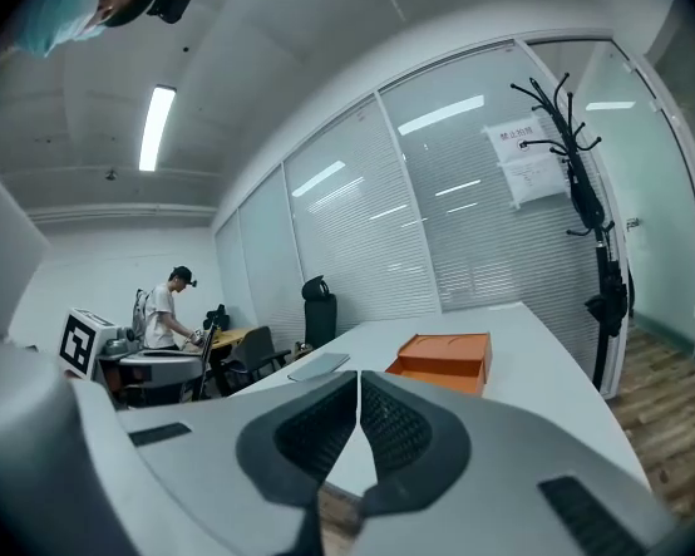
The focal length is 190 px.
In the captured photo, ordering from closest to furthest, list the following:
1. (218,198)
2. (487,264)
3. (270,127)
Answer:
(487,264), (270,127), (218,198)

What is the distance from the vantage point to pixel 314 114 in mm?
1428

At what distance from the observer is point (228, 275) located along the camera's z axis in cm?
270.4

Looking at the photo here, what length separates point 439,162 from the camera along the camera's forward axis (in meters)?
0.93

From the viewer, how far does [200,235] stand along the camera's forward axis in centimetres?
287.9

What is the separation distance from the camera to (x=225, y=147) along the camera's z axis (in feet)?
8.14

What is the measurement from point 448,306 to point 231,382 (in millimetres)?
2759

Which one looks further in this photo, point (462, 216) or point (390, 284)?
point (390, 284)

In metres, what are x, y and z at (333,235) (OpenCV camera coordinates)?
(-0.112, -0.328, 1.433)

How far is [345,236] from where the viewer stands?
4.484ft

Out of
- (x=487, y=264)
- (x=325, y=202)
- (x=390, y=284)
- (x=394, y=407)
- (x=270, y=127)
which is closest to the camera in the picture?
(x=394, y=407)

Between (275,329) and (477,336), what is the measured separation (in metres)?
2.03

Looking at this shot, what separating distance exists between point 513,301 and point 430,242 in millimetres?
571

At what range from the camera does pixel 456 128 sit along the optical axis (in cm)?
83.4

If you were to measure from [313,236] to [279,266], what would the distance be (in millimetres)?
563

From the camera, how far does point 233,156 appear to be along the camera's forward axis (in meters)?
2.39

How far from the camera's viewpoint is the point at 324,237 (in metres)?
1.49

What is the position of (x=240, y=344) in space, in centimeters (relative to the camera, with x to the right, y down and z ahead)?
(-101.3, 62.6, 161.4)

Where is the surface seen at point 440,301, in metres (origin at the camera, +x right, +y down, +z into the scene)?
(0.550, 0.143, 1.039)

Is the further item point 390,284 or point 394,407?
point 390,284

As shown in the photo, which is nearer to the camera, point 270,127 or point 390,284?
point 390,284

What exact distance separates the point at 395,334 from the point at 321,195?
119.1 cm

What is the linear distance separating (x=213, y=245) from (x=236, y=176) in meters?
1.38
